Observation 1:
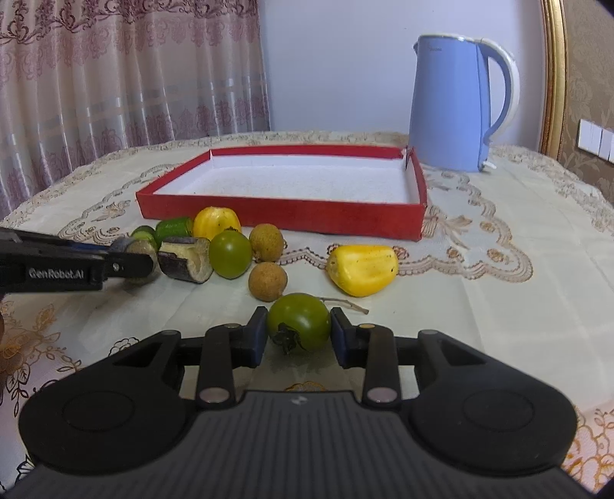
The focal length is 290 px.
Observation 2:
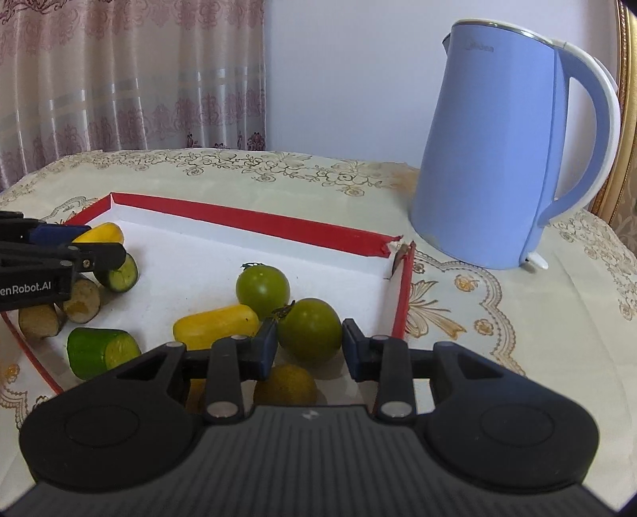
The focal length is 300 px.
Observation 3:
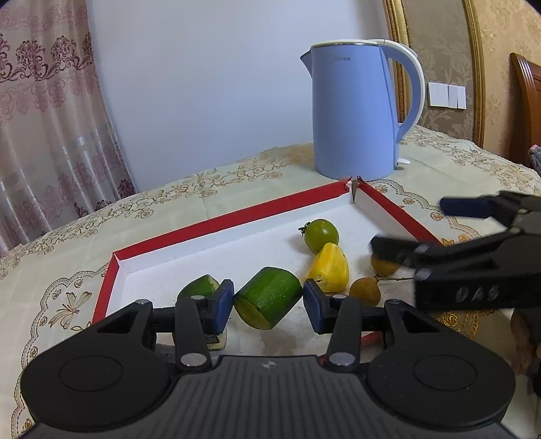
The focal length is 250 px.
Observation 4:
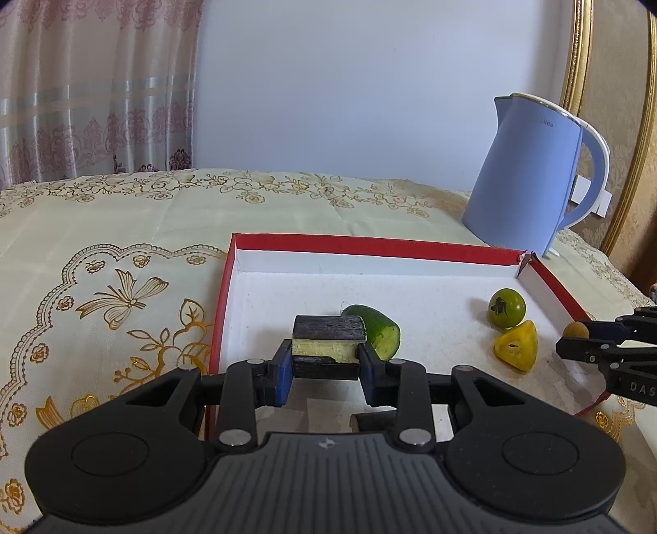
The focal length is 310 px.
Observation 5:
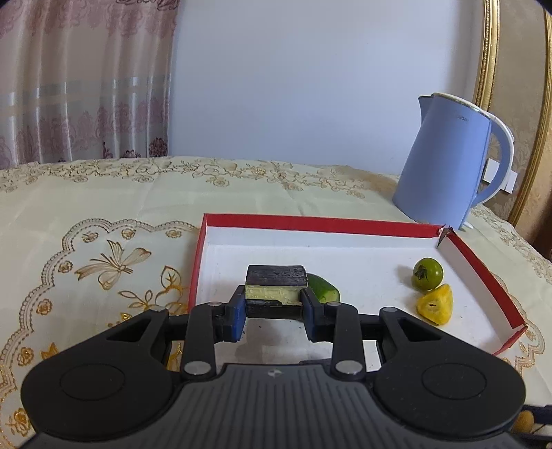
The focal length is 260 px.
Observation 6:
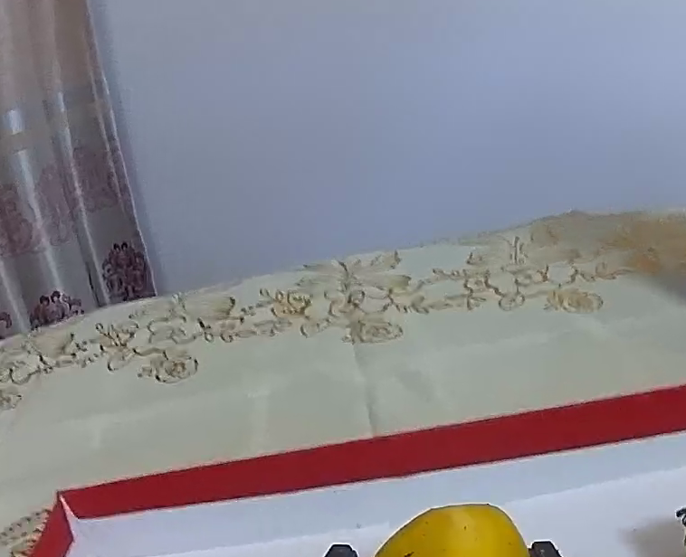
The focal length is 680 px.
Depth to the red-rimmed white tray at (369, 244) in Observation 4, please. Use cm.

around 26.5 cm

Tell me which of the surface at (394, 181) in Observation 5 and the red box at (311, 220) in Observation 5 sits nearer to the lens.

the red box at (311, 220) in Observation 5

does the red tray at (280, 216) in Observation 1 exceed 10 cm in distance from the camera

yep

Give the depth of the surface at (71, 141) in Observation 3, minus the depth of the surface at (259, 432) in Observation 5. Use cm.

77.0 cm

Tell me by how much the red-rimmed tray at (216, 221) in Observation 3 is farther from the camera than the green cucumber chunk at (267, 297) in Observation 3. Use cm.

around 15.5 cm

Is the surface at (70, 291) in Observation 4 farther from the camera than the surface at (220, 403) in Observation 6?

nope

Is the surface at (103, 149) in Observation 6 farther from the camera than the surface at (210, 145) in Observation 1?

yep

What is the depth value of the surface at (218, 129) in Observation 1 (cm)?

around 125.5 cm

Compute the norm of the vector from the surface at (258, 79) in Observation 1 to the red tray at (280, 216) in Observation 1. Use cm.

around 130.7 cm

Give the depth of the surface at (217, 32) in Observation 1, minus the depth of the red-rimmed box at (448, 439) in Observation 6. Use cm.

77.8 cm

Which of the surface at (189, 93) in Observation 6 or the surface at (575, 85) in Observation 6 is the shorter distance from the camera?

the surface at (575, 85) in Observation 6

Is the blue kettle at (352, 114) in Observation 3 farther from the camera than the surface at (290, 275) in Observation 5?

yep

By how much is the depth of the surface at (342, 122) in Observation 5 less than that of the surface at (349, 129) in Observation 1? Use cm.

23.6 cm

